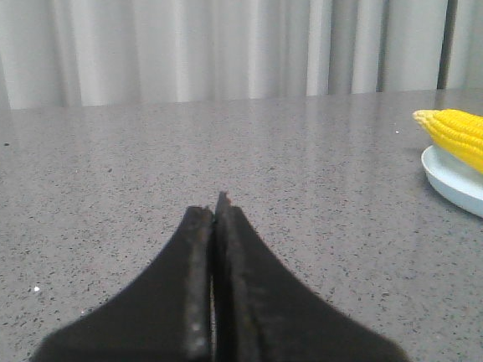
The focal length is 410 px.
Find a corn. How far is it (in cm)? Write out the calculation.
Position in the image: (455, 131)
Endpoints: (444, 148), (466, 113)
Span in the image = √((466 - 444)² + (148 - 113)²) = 41 px
True span ≈ 3.9 cm
Depth = focal length × true span / span in the image = 410 × 3.9 / 41 = 39.0 cm
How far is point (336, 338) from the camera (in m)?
0.060
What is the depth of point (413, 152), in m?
0.467
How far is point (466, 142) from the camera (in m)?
0.374
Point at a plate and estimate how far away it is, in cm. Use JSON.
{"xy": [459, 175], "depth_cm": 39.7}
